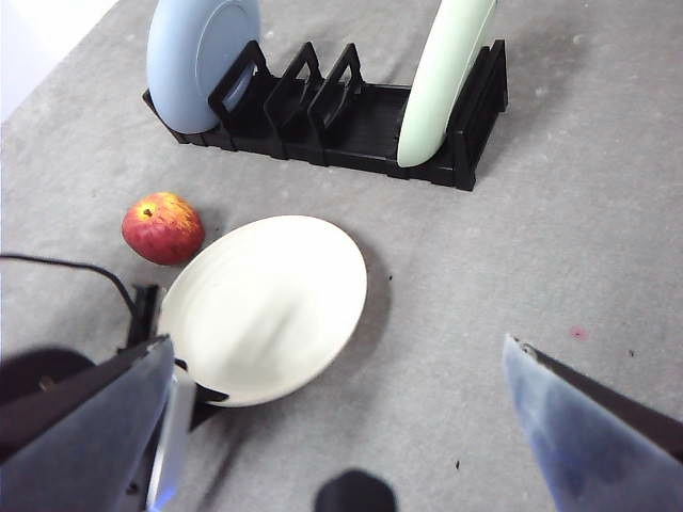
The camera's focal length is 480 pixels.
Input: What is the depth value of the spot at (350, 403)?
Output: About 39.2 centimeters
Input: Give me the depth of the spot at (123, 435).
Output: About 8.6 centimeters
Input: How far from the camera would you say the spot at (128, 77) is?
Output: About 76.3 centimeters
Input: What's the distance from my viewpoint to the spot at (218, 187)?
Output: About 57.3 centimeters
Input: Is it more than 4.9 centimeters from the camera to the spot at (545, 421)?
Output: Yes
